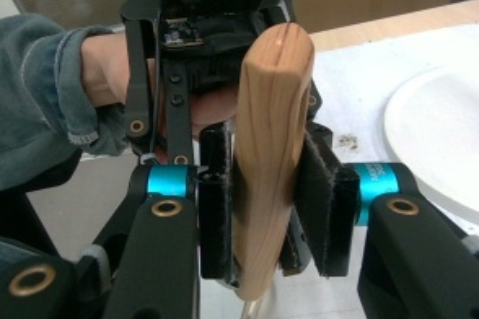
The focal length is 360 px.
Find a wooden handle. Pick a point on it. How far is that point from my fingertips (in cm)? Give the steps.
Where the fingertips would meet: pixel (254, 158), depth: about 11.2 cm
Wooden handle: pixel (271, 147), depth: about 8.2 cm
Ahead = object depth - fingertip depth = 8.2 - 11.2 = -3.0 cm
Right of the fingertips: about 0.1 cm
Down from the fingertips: about -0.4 cm
Total distance = sqrt(ahead^2 + right^2 + down^2) = sqrt((-3.0)^2 + 0.1^2 + (-0.4)^2) = 3.0 cm
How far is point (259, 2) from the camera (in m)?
0.16
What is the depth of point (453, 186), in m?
0.25
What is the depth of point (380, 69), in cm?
40.2
